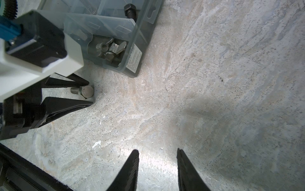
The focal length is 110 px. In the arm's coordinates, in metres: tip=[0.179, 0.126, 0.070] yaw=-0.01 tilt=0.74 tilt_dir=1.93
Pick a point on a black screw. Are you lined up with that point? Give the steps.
Black screw: pixel (130, 10)
Going straight down, the gripper lands at: (169, 140)
Error right in the picture ≈ -0.060 m
Error up in the picture ≈ 0.214 m
Picture right, in the arm's axes = (cos(yaw), sin(yaw)) = (cos(-0.01), sin(-0.01)) = (1.000, -0.010)
Picture up, in the arm's axes = (-sin(yaw), cos(yaw)) = (0.010, 1.000)
Move = error right × picture right + error up × picture up = -0.060 × (1.000, -0.010) + 0.214 × (0.010, 1.000) = (-0.058, 0.215) m
New position = tip + move = (0.179, 0.126) + (-0.058, 0.215) = (0.121, 0.341) m
Length of the move = √((-0.058)² + 0.215²) = 0.223 m
Lined up (within 0.02 m)? 0.223 ≥ 0.02, so no
